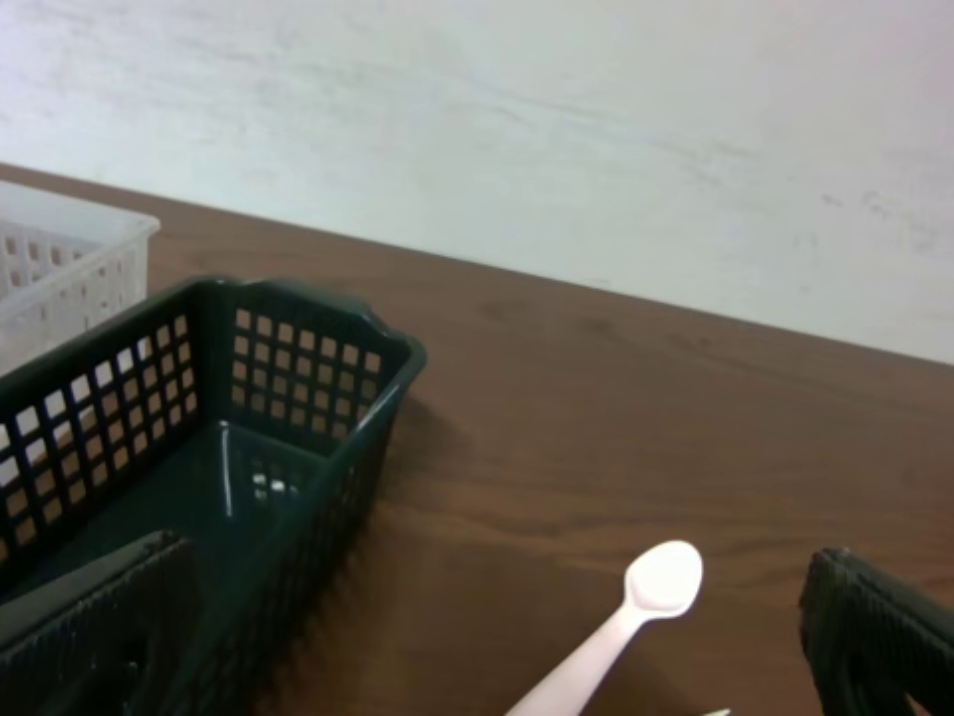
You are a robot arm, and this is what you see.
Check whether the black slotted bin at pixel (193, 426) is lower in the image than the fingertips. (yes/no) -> No.
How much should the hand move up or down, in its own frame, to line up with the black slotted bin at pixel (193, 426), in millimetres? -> down 105
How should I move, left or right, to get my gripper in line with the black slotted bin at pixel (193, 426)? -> left
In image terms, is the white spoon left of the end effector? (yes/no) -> No.
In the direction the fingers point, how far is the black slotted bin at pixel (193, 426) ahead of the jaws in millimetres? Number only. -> 222
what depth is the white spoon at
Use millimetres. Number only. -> 321
